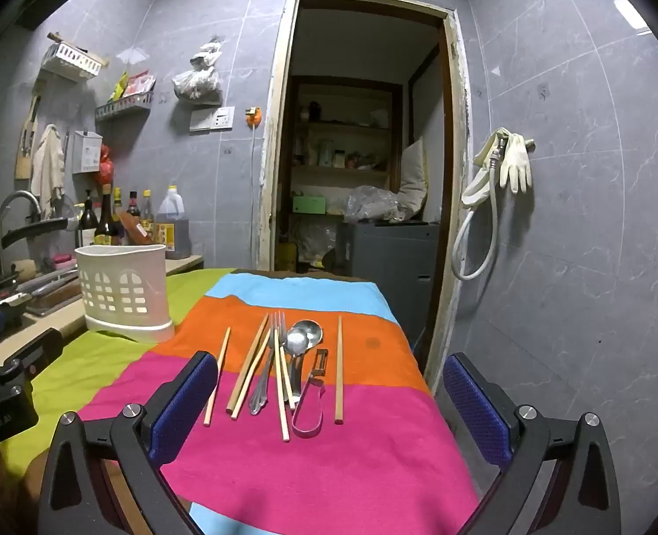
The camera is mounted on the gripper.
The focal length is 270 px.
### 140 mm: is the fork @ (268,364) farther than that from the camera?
Yes.

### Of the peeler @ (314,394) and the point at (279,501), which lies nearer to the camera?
The point at (279,501).

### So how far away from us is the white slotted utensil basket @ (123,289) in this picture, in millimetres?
284 mm.

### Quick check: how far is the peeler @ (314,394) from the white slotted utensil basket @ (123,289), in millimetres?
281 mm.

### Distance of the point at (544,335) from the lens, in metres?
0.561 m.

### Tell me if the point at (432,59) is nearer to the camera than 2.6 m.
Yes.

